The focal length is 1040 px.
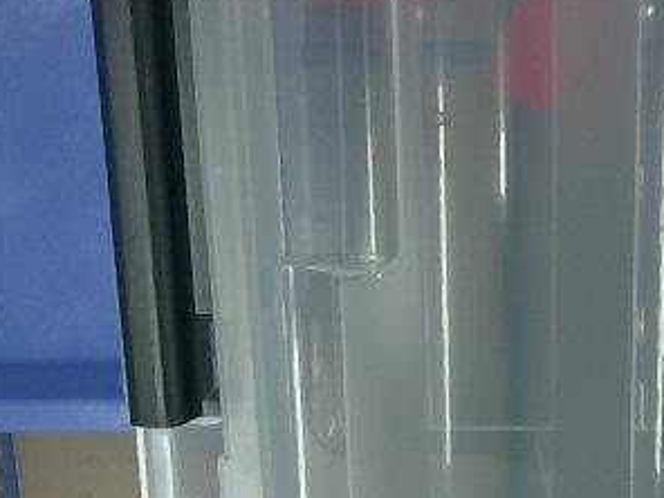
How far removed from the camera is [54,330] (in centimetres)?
48.5

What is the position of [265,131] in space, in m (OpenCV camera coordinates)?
(-0.018, -0.033, 0.296)

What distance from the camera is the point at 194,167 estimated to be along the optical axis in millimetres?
298

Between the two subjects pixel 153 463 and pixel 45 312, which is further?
pixel 45 312

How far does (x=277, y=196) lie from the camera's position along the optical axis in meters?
0.301

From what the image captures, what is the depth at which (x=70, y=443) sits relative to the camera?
495mm

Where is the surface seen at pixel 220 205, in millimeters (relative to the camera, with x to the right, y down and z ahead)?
(-30, -12, 296)

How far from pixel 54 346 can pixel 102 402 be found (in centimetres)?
3.7

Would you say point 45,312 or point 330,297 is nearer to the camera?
point 330,297

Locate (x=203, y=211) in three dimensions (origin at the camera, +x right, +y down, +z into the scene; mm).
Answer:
(-36, -10, 299)

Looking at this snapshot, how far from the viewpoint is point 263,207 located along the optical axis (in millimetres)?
300

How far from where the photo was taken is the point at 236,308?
0.302m

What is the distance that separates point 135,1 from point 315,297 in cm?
9.4

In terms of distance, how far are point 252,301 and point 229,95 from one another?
0.058m

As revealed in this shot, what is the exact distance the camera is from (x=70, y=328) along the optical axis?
484 millimetres

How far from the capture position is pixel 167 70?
0.945 feet

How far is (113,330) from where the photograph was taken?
0.481 meters

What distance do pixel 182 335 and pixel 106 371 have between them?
0.627ft

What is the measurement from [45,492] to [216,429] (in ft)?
0.734

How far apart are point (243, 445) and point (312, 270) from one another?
0.184 feet
